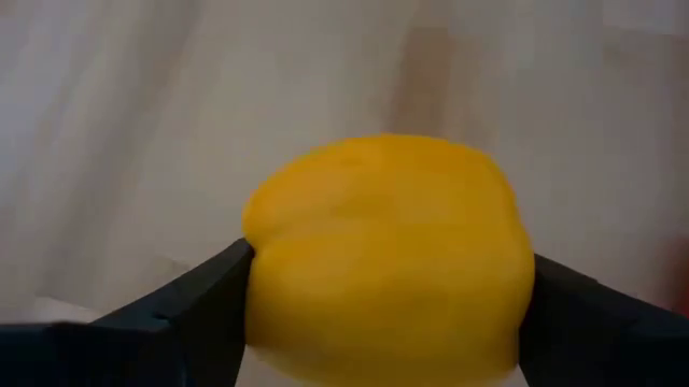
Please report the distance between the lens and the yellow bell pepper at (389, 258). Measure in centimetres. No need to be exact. 8 centimetres
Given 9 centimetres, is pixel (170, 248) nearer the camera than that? no
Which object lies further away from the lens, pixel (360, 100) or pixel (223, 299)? pixel (360, 100)
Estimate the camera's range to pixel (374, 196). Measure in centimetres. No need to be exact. 9 centimetres
